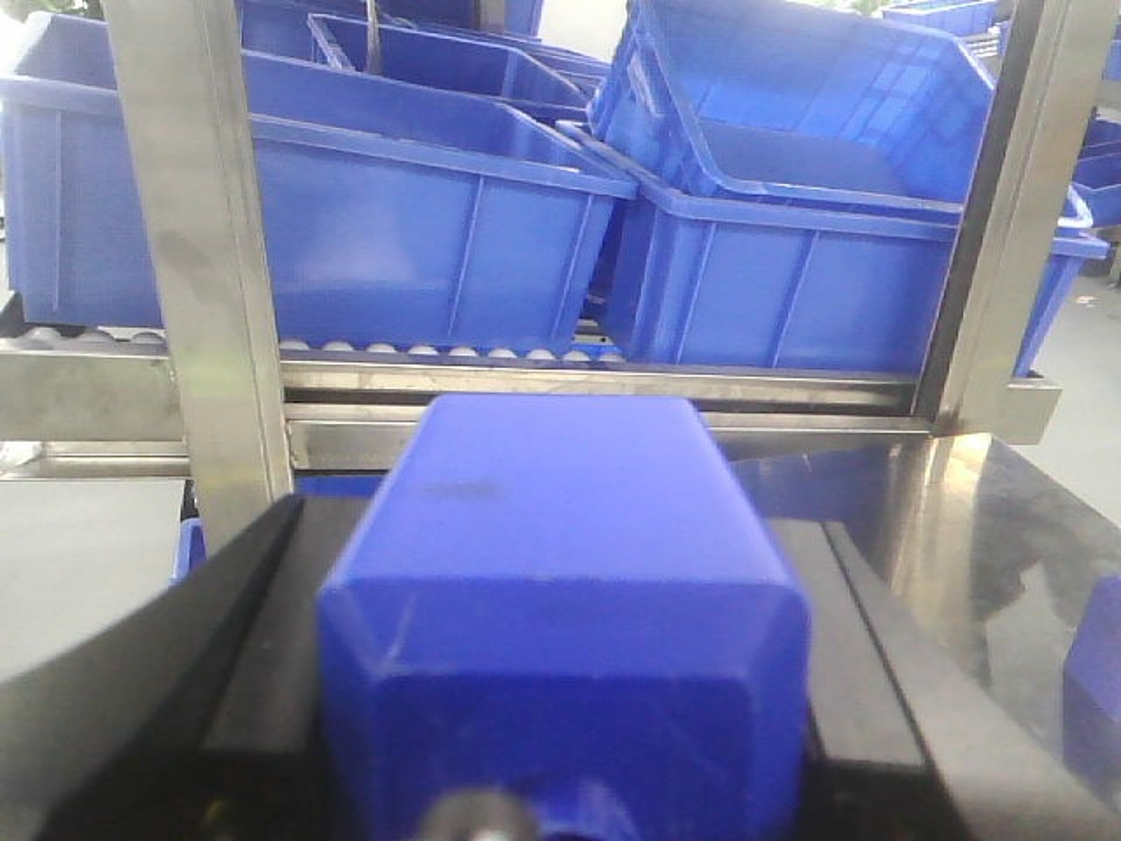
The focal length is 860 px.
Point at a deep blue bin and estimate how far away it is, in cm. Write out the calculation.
Position in the image: (566, 617)
Endpoints: (319, 618), (808, 618)
Span in the image = 808 - 319 = 489 px
Real span ≈ 4.0 cm
Depth = focal length · real span / span in the image = 860 · 4.0 / 489 = 7.0 cm
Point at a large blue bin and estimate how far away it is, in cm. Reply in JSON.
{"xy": [761, 100], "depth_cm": 101.7}
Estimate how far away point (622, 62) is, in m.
0.86
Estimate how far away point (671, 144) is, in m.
0.76
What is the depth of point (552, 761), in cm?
7.1
